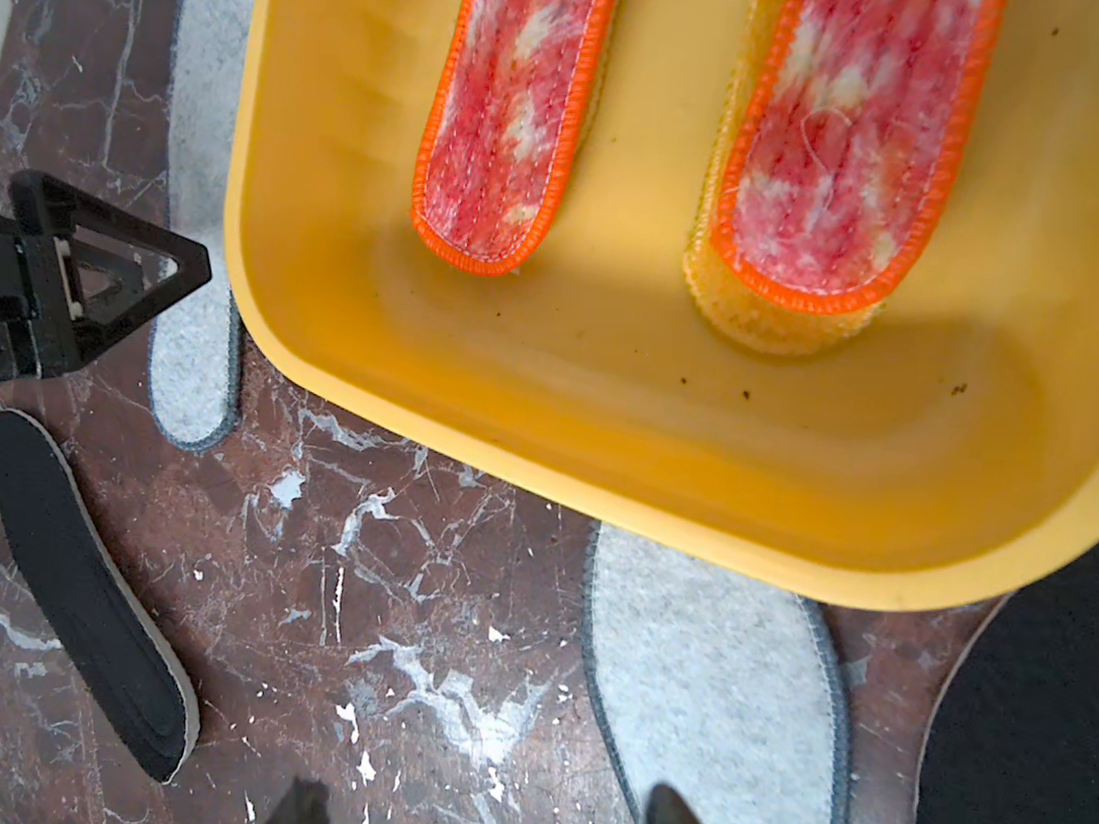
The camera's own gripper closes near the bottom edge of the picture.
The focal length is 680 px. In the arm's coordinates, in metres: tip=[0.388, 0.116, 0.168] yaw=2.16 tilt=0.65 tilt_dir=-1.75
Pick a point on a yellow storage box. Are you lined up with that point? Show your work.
Yellow storage box: pixel (682, 537)
Spot straight below the gripper: (696, 573)
Error right in the image ≈ 0.009 m, ignoring height (the point only appears left of the landing spot because of the viewpoint)
Error up in the image ≈ 0.023 m
Image right, in the arm's axes = (cos(yaw), sin(yaw)) = (cos(2.16), sin(2.16)) = (-0.556, 0.831)
Image up, in the arm's axes = (-sin(yaw), cos(yaw)) = (-0.831, -0.556)
Move = error right × image right + error up × image up = 0.009 × (-0.556, 0.831) + 0.023 × (-0.831, -0.556) = (-0.024, -0.005) m
Goal = tip + move = (0.388, 0.116) + (-0.024, -0.005) = (0.364, 0.111) m
Distance to move = √((-0.024)² + (-0.005)²) = 0.025 m
Lined up (within 0.02 m)? 0.025 ≥ 0.02, so no
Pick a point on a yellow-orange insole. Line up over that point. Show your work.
Yellow-orange insole: pixel (776, 327)
Spot straight below the gripper: (696, 573)
Error right in the image ≈ 0.024 m
Error up in the image ≈ 0.074 m
Image right, in the arm's axes = (cos(yaw), sin(yaw)) = (cos(2.16), sin(2.16)) = (-0.556, 0.831)
Image up, in the arm's axes = (-sin(yaw), cos(yaw)) = (-0.831, -0.556)
Move = error right × image right + error up × image up = 0.024 × (-0.556, 0.831) + 0.074 × (-0.831, -0.556) = (-0.075, -0.021) m
Goal = tip + move = (0.388, 0.116) + (-0.075, -0.021) = (0.313, 0.095) m
Distance to move = √((-0.075)² + (-0.021)²) = 0.078 m
Lined up already (within 0.02 m)? 0.078 ≥ 0.02, so no
